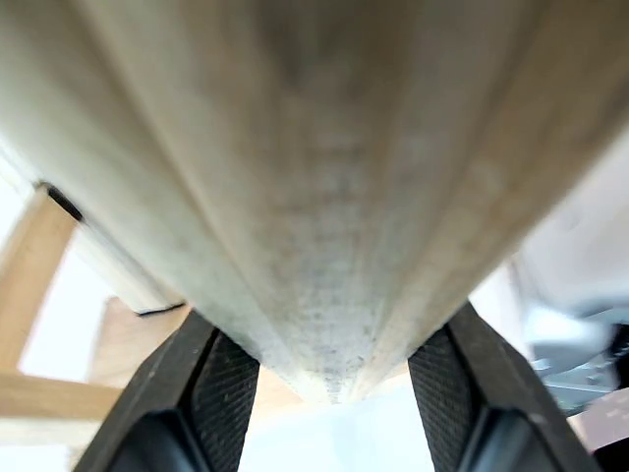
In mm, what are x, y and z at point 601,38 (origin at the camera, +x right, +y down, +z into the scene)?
(30, -23, 31)

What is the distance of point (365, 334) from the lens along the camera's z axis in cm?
6.5

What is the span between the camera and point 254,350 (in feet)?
0.24

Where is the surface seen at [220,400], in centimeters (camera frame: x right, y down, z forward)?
(-2.2, 3.1, 6.4)

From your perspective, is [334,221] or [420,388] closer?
[334,221]

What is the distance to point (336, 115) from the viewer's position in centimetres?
3.4

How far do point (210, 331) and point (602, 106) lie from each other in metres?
0.07

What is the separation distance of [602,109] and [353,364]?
66 millimetres

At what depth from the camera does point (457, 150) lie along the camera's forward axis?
0.04m

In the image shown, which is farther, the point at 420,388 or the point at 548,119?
the point at 420,388

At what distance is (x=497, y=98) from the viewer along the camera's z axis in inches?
1.32

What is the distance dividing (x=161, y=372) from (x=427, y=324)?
0.06 m

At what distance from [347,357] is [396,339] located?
1.3 cm

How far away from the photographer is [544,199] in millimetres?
42

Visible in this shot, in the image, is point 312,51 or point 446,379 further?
point 446,379

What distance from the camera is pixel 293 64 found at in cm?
3.1

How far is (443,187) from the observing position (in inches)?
1.56

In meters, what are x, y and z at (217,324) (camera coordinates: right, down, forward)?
(-0.023, 0.015, 0.065)

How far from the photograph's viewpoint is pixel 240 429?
0.239 feet

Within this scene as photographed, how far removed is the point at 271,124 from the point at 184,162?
13 mm

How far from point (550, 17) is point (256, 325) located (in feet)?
0.21
